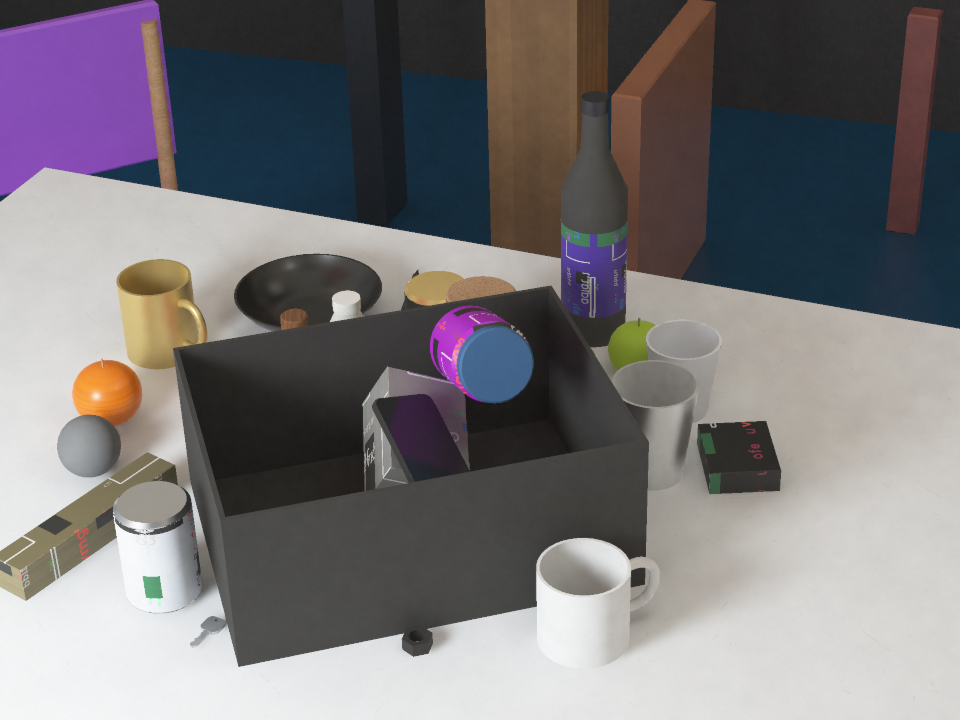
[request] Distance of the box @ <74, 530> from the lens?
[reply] around 1.90 m
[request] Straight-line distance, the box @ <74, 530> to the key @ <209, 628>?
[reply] around 0.18 m
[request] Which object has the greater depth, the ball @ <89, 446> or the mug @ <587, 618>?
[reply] the ball
